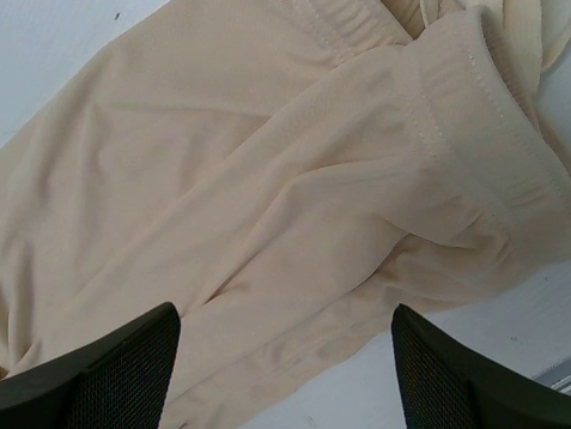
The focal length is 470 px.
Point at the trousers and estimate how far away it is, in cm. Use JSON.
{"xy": [279, 169], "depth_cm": 24.2}
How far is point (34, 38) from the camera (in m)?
0.258
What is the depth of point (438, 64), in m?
0.165
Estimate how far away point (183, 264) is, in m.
0.288
